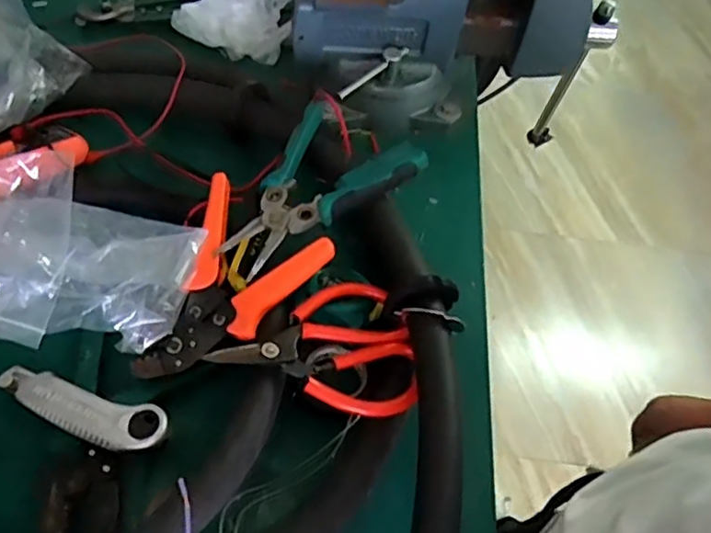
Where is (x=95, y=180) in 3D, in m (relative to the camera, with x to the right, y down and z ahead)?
(-0.244, -0.081, 0.596)

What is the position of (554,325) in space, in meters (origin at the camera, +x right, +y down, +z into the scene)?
(0.484, 0.145, 1.637)

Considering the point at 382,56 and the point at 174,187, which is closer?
the point at 174,187

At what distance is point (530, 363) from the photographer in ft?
5.167

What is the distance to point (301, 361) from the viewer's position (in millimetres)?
502

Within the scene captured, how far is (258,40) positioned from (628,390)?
3.969ft

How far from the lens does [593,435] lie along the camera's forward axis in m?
1.447

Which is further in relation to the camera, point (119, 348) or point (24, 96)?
point (24, 96)

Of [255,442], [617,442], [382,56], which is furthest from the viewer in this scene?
[617,442]

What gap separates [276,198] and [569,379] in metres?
1.180

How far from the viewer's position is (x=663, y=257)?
5.773ft

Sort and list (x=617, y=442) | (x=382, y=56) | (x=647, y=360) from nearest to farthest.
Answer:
1. (x=382, y=56)
2. (x=617, y=442)
3. (x=647, y=360)

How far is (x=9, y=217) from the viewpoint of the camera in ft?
1.656

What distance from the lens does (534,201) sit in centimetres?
181.1

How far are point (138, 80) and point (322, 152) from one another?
234mm

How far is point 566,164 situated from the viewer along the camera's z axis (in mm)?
1880

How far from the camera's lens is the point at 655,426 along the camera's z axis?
1.965 ft

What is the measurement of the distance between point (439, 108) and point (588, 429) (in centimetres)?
98.6

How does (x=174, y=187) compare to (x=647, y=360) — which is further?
(x=647, y=360)

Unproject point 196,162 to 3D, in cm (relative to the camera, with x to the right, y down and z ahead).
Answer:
(-16.3, -10.7, 65.7)

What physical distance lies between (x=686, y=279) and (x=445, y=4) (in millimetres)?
1318

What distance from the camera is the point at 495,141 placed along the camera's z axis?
1.868 m

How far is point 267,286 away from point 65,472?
0.686ft
